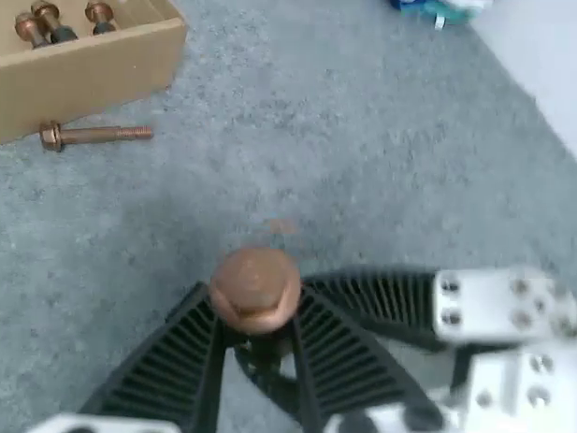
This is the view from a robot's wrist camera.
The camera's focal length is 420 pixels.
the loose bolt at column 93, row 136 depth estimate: 292 millimetres
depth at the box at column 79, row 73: 265 millimetres
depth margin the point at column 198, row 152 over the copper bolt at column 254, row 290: 226 millimetres
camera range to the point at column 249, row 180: 341 millimetres
